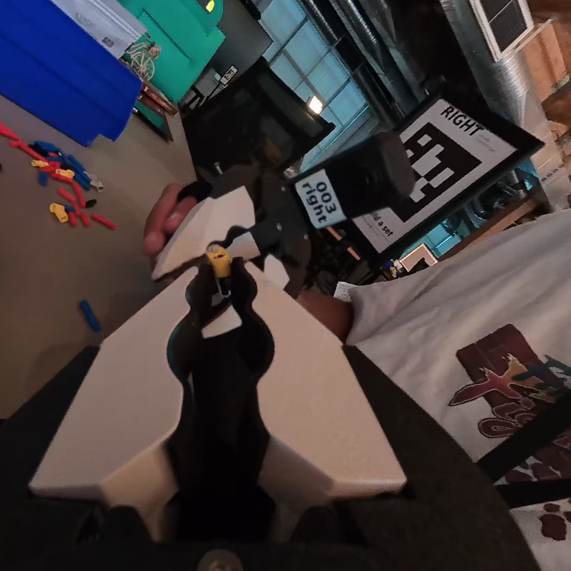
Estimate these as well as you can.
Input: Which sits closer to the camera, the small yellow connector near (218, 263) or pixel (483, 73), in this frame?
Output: It's the small yellow connector near (218, 263).
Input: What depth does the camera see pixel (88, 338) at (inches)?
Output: About 8.6 in from the camera.
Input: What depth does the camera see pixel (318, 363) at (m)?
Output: Close to 0.092 m.
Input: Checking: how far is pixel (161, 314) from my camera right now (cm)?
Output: The camera is 10.3 cm from pixel (161, 314).
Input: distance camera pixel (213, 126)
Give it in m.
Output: About 1.366 m.
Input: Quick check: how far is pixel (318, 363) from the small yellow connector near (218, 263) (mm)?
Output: roughly 60 mm
